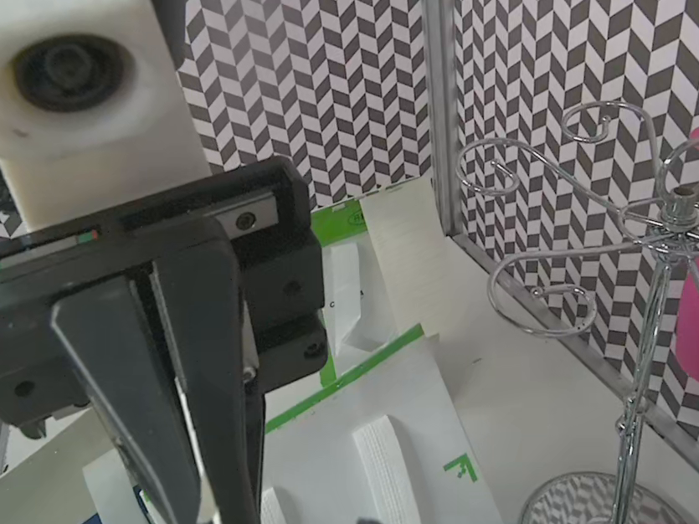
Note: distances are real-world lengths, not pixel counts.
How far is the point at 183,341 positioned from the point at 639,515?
1.828 ft

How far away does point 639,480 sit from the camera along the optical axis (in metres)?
0.604

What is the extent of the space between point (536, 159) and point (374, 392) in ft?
1.428

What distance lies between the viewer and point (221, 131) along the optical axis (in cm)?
74.6

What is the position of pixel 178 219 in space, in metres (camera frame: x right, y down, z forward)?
(-0.047, -0.011, 0.150)

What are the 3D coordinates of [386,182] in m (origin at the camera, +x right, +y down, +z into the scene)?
(0.055, -0.120, 0.902)

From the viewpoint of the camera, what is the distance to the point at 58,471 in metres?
0.350

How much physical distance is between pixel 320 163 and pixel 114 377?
2.400 feet

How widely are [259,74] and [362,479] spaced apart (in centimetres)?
53.2

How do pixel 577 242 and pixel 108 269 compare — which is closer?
pixel 108 269

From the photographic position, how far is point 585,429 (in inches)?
25.74

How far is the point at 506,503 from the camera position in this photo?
0.592 m

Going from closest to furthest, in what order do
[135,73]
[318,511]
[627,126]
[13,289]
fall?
1. [135,73]
2. [13,289]
3. [318,511]
4. [627,126]

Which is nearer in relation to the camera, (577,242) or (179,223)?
(179,223)

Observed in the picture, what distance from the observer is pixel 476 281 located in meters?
0.860

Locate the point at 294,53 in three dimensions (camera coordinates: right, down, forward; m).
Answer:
(-0.074, -0.262, 0.738)

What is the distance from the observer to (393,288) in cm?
54.6

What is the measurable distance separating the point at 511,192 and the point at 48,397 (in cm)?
68.6

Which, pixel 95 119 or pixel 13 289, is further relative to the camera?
pixel 13 289

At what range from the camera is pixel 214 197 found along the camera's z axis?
15.9 centimetres

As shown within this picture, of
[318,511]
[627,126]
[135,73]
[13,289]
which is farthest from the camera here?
[627,126]

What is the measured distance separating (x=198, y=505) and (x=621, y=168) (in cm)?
56.9

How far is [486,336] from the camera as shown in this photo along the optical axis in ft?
2.541
